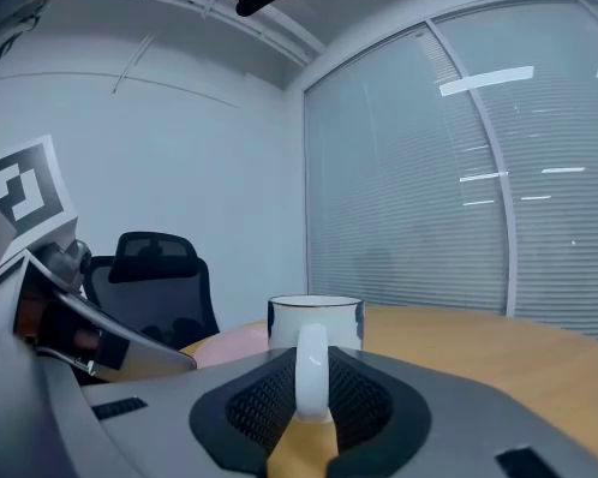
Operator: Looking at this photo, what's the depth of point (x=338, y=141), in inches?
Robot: 41.5 inches
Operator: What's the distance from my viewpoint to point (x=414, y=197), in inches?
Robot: 27.3 inches
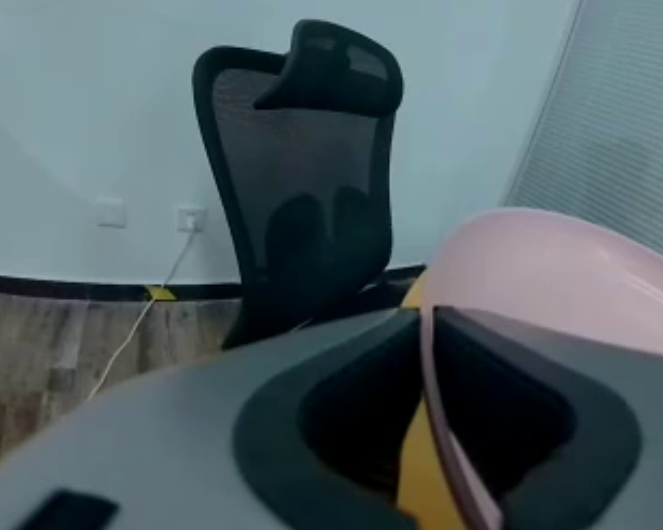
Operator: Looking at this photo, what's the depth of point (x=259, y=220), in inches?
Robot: 22.0 inches
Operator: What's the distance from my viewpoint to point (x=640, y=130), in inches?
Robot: 23.7 inches
